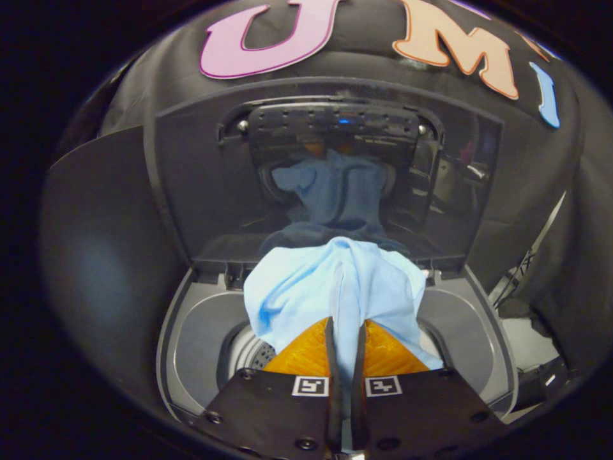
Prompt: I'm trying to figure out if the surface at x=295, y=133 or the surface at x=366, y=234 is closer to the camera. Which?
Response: surface at x=295, y=133

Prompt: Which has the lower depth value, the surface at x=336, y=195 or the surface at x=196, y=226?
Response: surface at x=336, y=195

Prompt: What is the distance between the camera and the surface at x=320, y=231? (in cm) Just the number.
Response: 22.0

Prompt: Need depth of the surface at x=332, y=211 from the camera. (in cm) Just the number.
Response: 20.6

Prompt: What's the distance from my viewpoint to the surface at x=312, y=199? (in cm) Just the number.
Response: 20.0

